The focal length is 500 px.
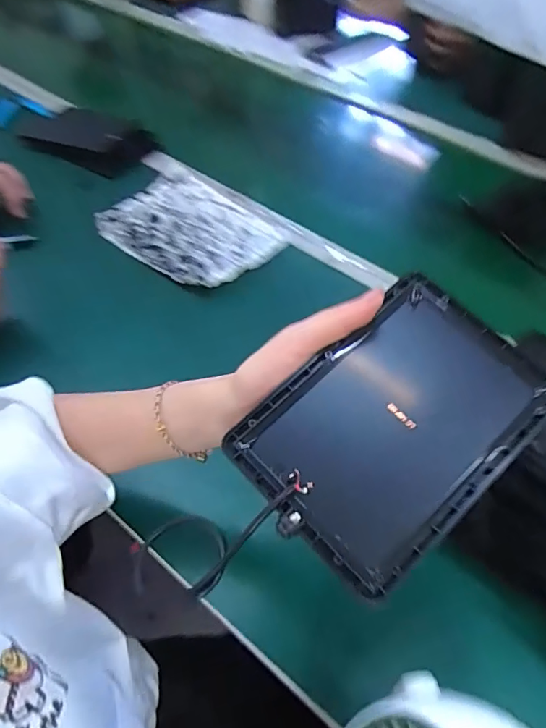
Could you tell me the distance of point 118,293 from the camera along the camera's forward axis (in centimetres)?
63.9

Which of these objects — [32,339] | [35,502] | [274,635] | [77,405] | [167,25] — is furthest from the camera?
[167,25]

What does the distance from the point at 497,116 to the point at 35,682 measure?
1241 millimetres

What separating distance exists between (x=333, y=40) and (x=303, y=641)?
1.401 metres

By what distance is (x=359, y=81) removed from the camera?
44.97 inches

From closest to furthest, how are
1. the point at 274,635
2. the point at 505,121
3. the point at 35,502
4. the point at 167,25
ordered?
the point at 35,502, the point at 274,635, the point at 505,121, the point at 167,25

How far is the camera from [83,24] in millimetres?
1591

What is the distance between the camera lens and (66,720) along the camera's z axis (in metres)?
0.259

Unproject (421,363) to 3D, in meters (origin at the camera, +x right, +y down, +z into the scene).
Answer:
(0.095, 0.000, 0.312)

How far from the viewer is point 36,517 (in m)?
0.279

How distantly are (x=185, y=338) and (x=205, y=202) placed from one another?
23.3 centimetres

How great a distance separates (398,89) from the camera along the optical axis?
4.172ft

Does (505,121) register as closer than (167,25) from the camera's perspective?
Yes

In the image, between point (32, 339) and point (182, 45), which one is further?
point (182, 45)

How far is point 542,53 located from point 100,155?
0.652m

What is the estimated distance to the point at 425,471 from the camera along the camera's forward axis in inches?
12.25

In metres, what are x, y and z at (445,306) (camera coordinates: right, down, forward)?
(0.106, -0.034, 0.300)

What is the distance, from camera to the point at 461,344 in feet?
0.990

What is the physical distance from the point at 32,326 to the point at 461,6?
0.559 metres

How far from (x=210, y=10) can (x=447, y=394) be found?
60.49 inches

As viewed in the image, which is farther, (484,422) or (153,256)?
(153,256)

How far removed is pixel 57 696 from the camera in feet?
0.845

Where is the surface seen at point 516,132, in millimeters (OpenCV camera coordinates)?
(539, -507, 1089)
